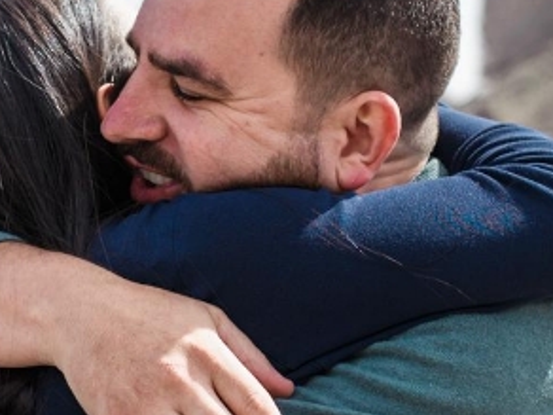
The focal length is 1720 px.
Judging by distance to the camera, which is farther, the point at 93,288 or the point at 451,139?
the point at 451,139

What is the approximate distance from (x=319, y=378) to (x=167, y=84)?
0.30 meters

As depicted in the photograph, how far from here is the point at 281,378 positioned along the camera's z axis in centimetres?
143

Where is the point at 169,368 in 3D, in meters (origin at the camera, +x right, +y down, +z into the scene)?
(-0.09, 0.13, 1.38)

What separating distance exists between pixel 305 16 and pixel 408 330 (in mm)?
278

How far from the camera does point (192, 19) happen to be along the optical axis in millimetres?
1484

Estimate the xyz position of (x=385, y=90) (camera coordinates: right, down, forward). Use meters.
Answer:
(0.09, -0.10, 1.53)

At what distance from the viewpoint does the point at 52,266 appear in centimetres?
149

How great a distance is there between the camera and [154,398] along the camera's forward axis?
4.54 feet

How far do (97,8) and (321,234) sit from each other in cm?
39

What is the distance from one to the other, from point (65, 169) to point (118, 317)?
0.23 m

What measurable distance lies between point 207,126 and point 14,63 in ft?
0.68

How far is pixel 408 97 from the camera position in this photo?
61.4 inches

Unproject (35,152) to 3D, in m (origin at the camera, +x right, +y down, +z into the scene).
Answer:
(-0.22, -0.05, 1.59)

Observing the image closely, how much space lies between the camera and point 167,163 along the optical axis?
1.57 m

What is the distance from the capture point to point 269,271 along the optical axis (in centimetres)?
144

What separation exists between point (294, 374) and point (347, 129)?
231mm

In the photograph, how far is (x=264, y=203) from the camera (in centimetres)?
147

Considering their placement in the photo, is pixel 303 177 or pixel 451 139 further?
pixel 451 139

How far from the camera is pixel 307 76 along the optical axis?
149 centimetres
